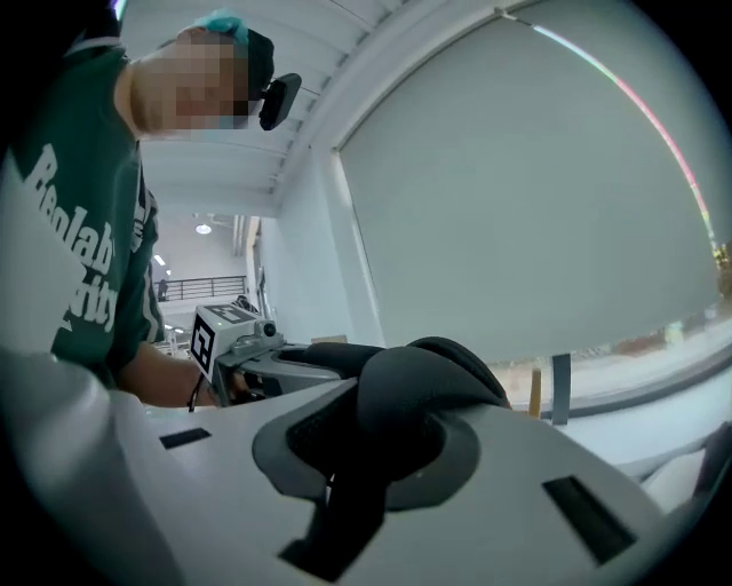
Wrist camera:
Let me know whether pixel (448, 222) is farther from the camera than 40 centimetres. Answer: yes
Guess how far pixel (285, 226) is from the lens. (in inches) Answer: 73.3 inches
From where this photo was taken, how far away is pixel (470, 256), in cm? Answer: 71.3 centimetres
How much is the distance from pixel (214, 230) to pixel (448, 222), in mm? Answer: 8028 millimetres
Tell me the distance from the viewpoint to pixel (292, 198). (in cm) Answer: 166.7 centimetres
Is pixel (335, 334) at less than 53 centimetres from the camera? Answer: no
